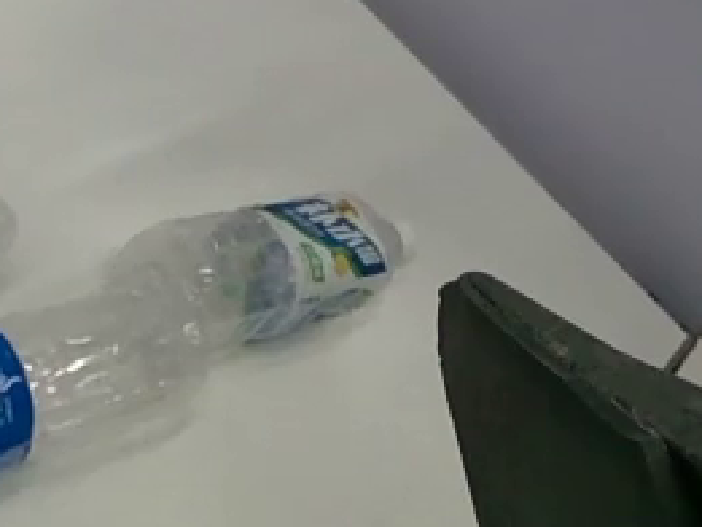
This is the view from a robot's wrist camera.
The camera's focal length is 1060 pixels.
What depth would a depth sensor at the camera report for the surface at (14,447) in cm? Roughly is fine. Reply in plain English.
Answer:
41 centimeters or so.
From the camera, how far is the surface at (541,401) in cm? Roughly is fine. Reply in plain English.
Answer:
Roughly 11 centimeters.
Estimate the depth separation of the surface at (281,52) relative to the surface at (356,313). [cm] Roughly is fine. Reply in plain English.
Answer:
13 centimeters behind.
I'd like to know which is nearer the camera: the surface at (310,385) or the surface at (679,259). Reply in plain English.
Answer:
Closer: the surface at (310,385)
